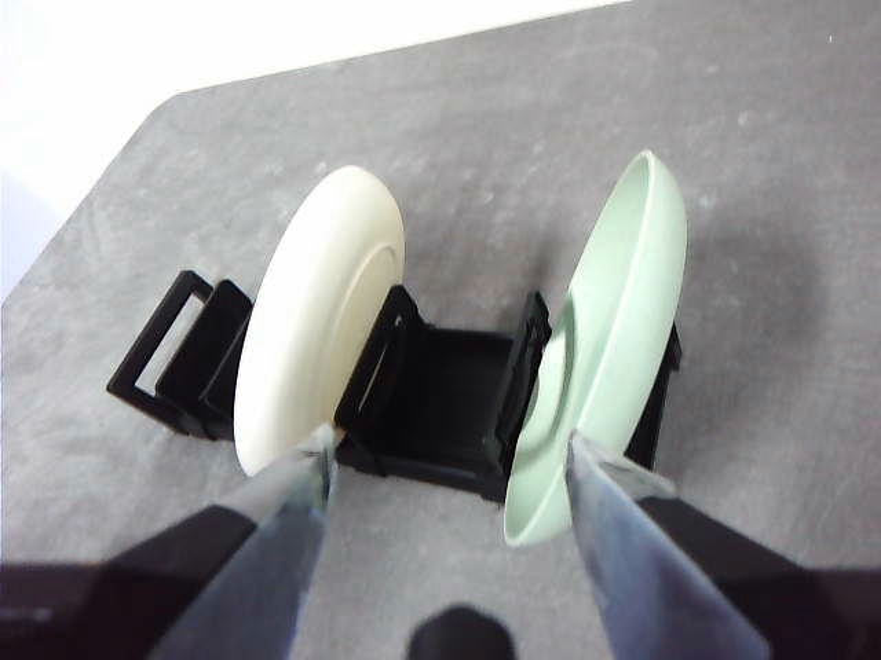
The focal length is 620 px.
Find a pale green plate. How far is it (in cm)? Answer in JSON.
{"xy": [607, 344], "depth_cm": 21.5}
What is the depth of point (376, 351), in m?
0.408
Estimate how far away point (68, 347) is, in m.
0.679
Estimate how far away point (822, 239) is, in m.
0.395
